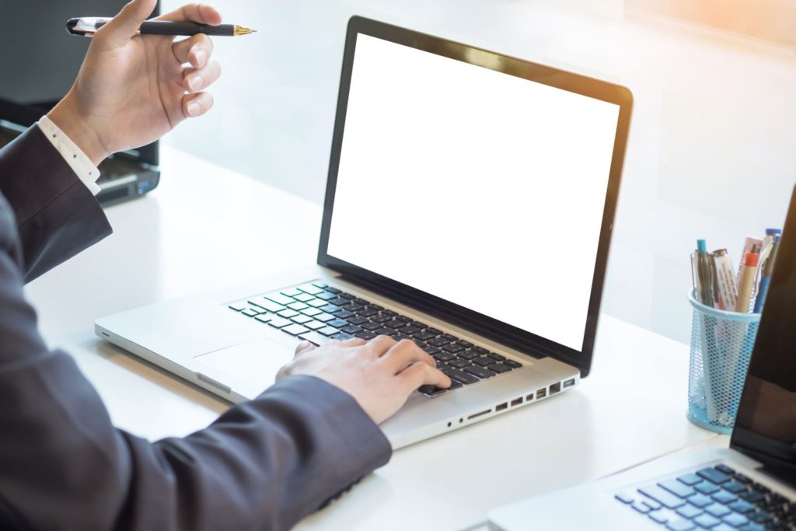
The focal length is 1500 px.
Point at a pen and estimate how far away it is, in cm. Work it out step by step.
Location: (157, 28)
Endpoints: (66, 25), (256, 31)
Apparent size = √((256 - 66)² + (31 - 25)²) = 190 px
True size ≈ 14.8 cm
Distance from the camera = focal length × true size / apparent size = 1500 × 14.8 / 190 = 116.8 cm
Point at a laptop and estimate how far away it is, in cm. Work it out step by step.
Location: (430, 235)
Endpoints: (195, 383), (629, 108)
Apparent size = √((629 - 195)² + (383 - 108)²) = 514 px
True size ≈ 39.2 cm
Distance from the camera = focal length × true size / apparent size = 1500 × 39.2 / 514 = 114.4 cm
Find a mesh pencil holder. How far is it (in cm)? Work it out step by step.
Location: (718, 365)
Endpoints: (711, 430), (723, 310)
Apparent size = √((723 - 711)² + (430 - 310)²) = 121 px
True size ≈ 8.5 cm
Distance from the camera = focal length × true size / apparent size = 1500 × 8.5 / 121 = 105.4 cm
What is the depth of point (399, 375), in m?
1.022
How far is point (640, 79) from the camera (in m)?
1.358
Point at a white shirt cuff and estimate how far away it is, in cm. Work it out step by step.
Location: (71, 155)
Endpoints: (40, 118), (101, 190)
Apparent size = √((101 - 40)² + (190 - 118)²) = 94 px
True size ≈ 7.3 cm
Distance from the camera = focal length × true size / apparent size = 1500 × 7.3 / 94 = 116.5 cm
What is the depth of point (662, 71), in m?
1.336
